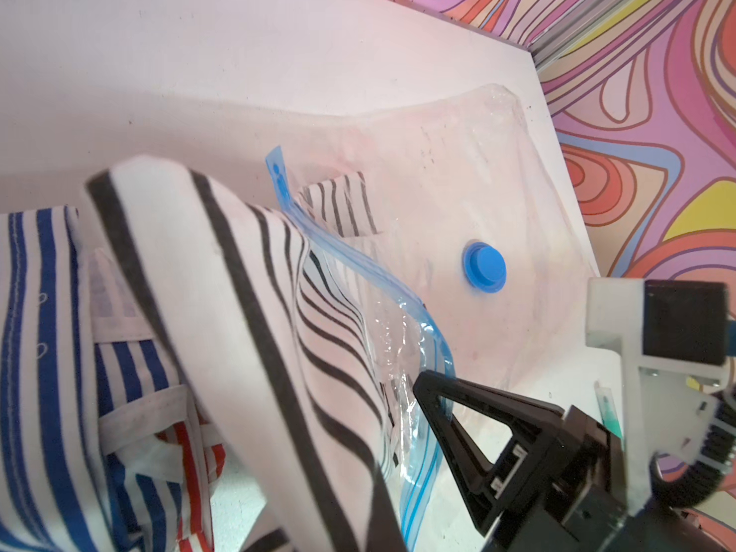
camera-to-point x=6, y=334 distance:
4 inches
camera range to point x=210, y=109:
9 inches
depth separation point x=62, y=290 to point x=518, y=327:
11 inches
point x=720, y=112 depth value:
18 inches
